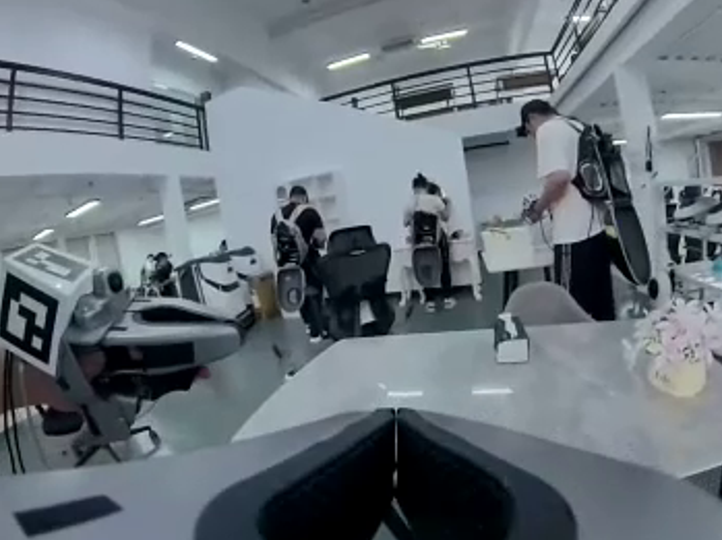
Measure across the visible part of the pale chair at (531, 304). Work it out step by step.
Real size ≈ 30.2 cm
Edges: (507, 304), (576, 304)
Apparent size = 576 - 507 = 69 px
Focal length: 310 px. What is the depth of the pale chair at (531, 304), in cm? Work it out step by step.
Depth = focal length * real size / apparent size = 310 * 30.2 / 69 = 135.7 cm
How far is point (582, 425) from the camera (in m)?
0.529
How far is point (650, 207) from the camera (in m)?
2.537
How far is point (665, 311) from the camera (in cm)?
56.1
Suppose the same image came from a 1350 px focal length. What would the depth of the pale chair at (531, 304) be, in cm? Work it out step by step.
Depth = focal length * real size / apparent size = 1350 * 30.2 / 69 = 590.9 cm
